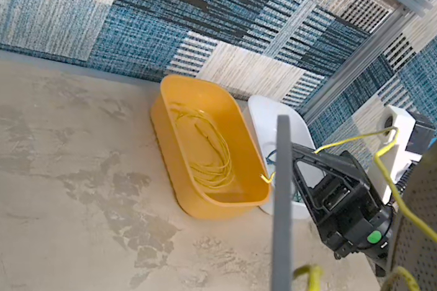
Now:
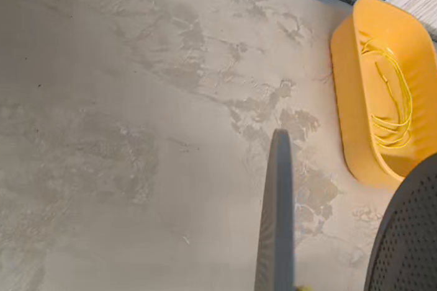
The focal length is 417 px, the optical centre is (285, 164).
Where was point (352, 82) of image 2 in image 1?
[170, 140]
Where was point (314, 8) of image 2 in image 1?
[131, 91]
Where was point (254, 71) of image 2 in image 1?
[82, 149]
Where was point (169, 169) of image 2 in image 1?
[9, 240]
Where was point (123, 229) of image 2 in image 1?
out of view
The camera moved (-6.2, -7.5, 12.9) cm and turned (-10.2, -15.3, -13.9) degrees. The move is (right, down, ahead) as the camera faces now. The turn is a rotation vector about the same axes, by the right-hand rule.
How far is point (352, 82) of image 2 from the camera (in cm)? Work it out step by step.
Same point in image 1: (170, 140)
Lens distortion: small, but non-square pixels can throw off triangulation
Estimated depth ≈ 52.5 cm
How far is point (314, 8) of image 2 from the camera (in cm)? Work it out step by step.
Same point in image 1: (131, 91)
Lens distortion: small, but non-square pixels can throw off triangulation
Estimated depth ≈ 59.5 cm
